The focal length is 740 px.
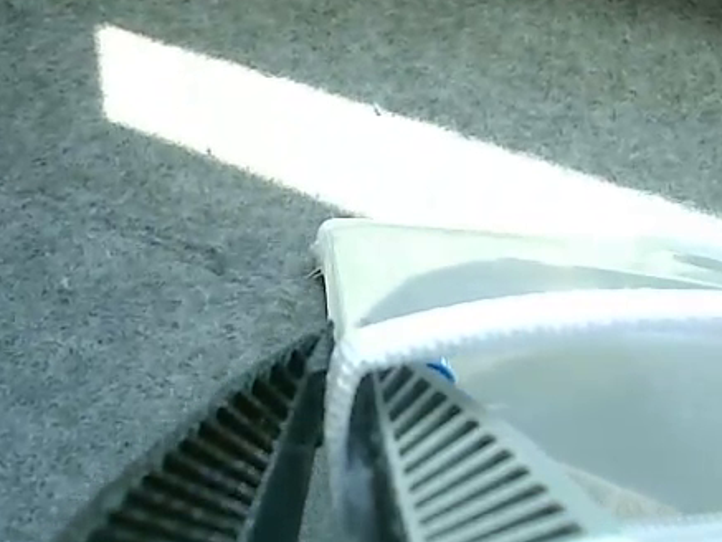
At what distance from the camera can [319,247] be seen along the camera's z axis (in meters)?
0.310

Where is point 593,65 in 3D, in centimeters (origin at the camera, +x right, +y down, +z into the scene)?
(11.0, -9.7, 35.0)

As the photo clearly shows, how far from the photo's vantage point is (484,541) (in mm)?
88

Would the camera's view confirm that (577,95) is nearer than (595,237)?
No

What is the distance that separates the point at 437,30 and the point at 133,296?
0.618ft

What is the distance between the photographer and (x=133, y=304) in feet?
0.984

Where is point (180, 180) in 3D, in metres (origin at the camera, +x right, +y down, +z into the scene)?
(-0.078, -0.039, 0.322)

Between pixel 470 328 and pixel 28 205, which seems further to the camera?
pixel 28 205

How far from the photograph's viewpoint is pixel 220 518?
0.303ft

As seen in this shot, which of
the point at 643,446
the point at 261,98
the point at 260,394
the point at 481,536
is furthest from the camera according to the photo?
the point at 261,98

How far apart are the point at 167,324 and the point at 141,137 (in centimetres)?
9.0

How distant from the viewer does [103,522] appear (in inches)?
3.50

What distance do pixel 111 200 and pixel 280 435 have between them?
0.234 meters

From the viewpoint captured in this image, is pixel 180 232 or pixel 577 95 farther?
pixel 577 95

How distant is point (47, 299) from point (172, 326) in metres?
0.052

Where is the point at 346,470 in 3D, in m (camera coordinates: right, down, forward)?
(-0.002, 0.033, 0.124)

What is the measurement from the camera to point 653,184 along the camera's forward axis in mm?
325

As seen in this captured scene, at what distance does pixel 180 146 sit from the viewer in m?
0.329

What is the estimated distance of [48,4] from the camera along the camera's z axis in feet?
1.179

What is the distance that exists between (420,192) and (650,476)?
141 mm

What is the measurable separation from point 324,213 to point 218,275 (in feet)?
0.168

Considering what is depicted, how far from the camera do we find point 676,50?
35.4 cm

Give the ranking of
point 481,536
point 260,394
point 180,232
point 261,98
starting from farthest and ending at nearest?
point 261,98, point 180,232, point 260,394, point 481,536
